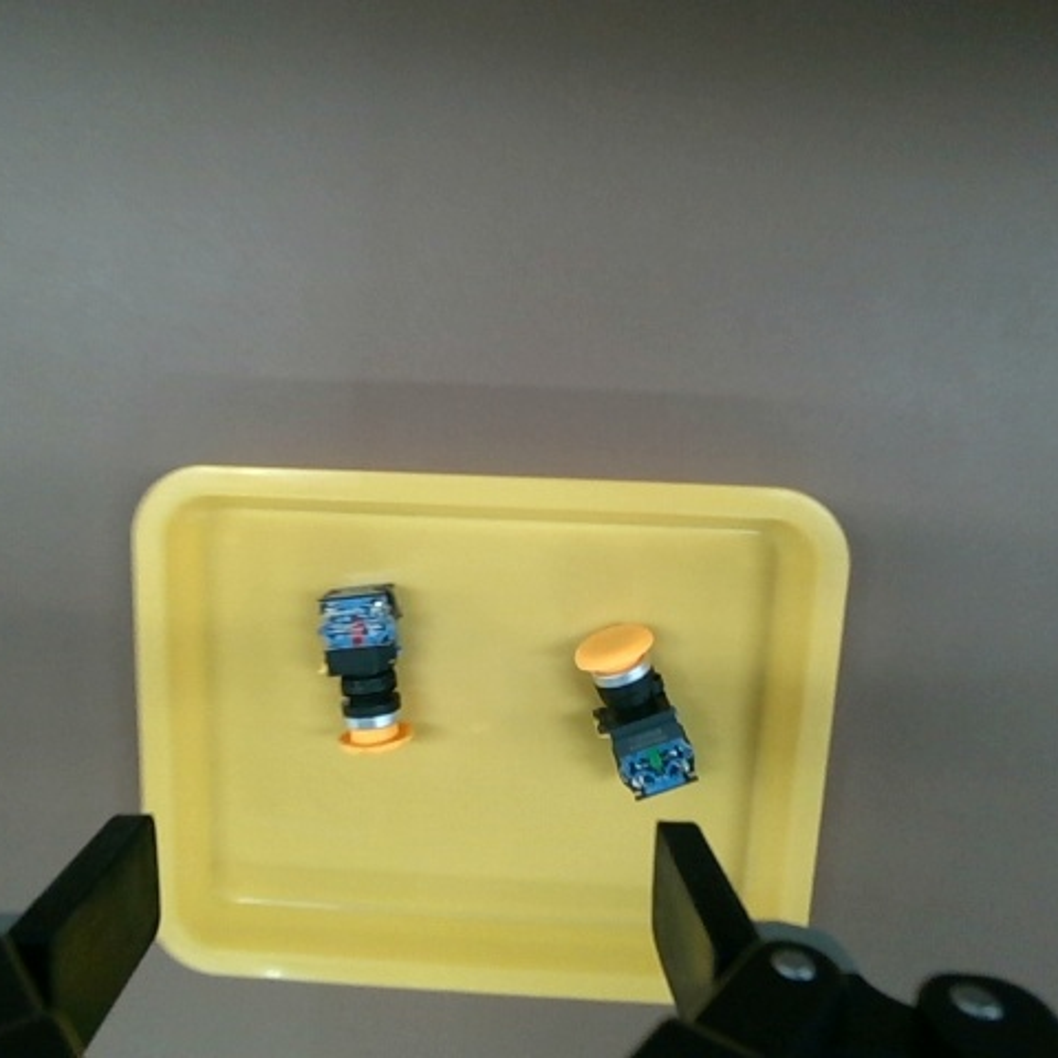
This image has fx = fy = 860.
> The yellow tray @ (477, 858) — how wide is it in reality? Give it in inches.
About 13.1 inches, judging by the image.
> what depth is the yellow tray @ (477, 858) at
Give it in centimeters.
Somewhere near 45.2 centimeters.
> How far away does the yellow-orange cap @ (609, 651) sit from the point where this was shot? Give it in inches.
Estimated at 15.8 inches.
